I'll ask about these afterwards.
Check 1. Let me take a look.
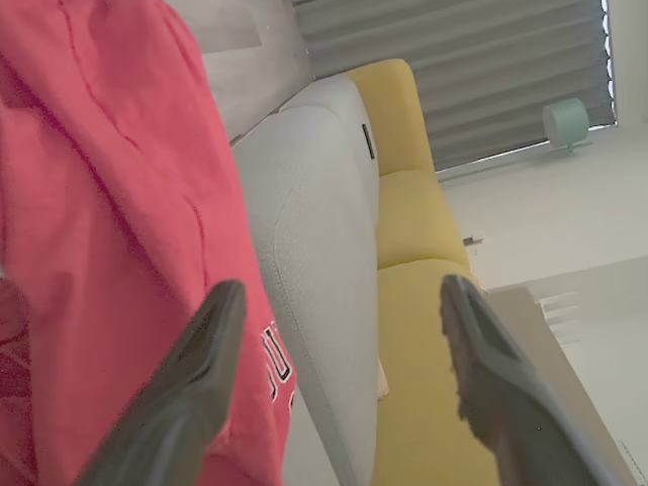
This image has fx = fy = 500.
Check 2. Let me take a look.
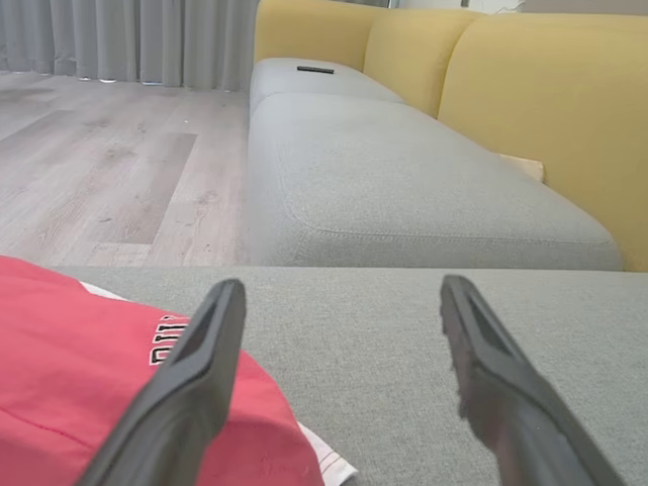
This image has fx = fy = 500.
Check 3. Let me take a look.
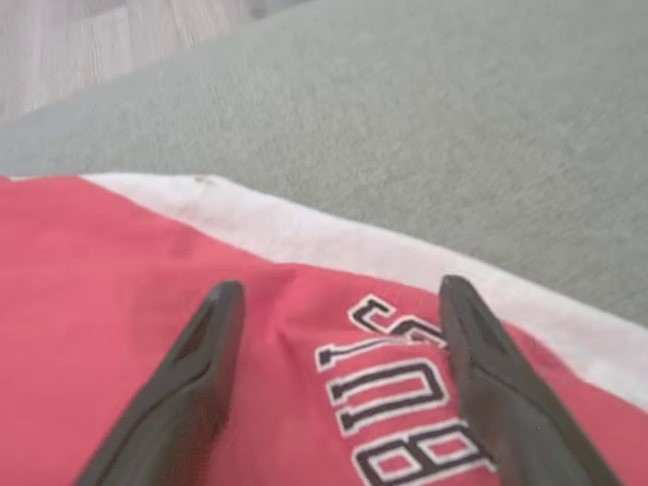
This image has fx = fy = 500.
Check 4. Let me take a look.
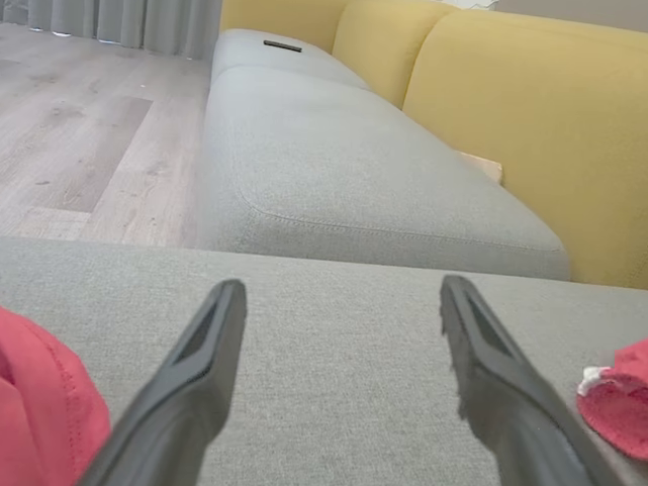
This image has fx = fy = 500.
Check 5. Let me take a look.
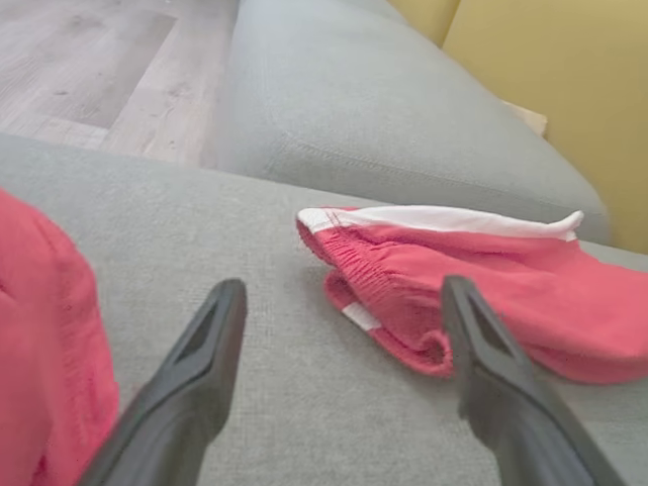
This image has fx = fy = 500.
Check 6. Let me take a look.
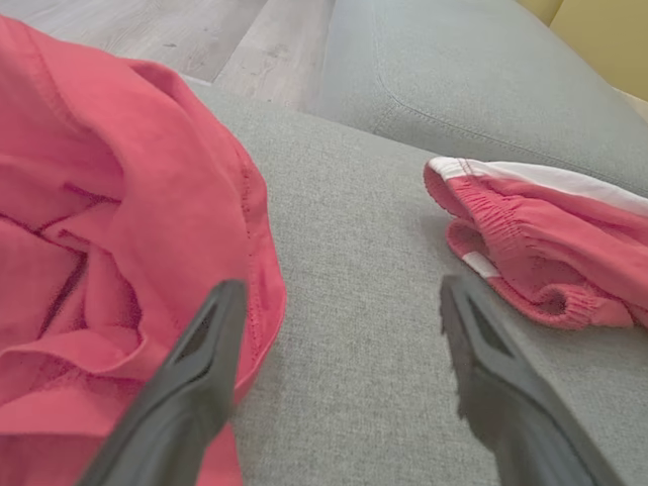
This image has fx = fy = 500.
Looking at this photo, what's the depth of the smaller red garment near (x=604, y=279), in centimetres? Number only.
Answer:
24.1
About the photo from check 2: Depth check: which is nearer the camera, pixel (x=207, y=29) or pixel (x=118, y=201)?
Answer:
pixel (x=118, y=201)
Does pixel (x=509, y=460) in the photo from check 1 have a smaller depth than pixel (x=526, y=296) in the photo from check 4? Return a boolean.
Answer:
True
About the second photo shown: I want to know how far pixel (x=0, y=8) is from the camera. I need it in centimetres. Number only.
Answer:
324.0
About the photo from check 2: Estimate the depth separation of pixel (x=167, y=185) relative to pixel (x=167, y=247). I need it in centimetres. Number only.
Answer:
40.7
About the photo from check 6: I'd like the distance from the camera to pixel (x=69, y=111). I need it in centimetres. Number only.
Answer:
13.5
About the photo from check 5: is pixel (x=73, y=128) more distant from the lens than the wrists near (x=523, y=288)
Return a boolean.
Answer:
True
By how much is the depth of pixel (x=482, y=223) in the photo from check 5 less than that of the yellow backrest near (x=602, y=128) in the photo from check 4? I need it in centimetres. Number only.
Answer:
50.1
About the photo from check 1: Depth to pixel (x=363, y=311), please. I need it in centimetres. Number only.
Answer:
103.0
